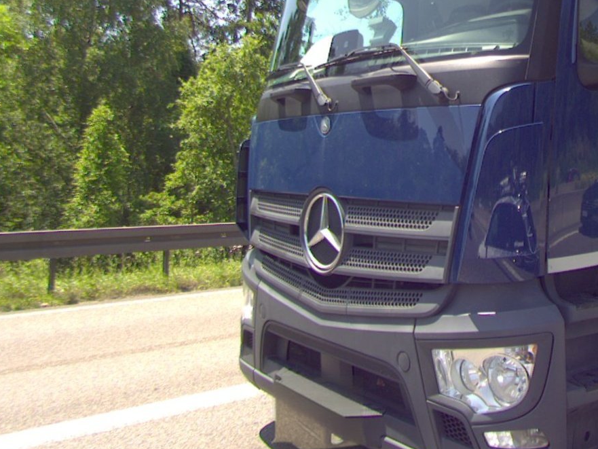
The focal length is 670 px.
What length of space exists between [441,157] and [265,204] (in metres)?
1.57

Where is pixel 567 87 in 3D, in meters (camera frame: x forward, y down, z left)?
(2.35, -0.49, -0.99)

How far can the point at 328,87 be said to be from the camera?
3259 mm

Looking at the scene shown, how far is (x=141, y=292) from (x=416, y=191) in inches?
270

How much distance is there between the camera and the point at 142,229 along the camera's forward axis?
8.87m

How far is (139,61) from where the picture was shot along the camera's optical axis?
1074 inches

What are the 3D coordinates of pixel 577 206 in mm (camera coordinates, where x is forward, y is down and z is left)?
(2372, -57, -1029)

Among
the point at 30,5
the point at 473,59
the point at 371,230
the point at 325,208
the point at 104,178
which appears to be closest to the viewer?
the point at 473,59

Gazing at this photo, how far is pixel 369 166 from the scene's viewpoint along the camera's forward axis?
296cm

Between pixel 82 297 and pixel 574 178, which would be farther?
pixel 82 297

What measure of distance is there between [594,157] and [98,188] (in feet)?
60.9

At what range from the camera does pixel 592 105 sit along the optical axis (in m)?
2.36

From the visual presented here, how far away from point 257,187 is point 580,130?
205cm

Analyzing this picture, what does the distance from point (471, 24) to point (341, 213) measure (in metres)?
1.04

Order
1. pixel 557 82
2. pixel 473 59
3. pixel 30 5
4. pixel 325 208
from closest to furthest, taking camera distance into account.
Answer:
pixel 557 82 → pixel 473 59 → pixel 325 208 → pixel 30 5

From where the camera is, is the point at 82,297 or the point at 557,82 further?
the point at 82,297

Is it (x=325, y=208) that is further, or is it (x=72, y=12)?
(x=72, y=12)

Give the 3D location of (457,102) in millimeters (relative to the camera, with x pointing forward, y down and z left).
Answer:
(2532, -453, -610)

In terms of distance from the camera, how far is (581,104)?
92.4 inches

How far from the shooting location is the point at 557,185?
2.28 meters

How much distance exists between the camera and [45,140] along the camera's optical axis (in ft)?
108

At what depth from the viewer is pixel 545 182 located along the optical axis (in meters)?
2.28

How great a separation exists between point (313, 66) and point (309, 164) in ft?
1.63
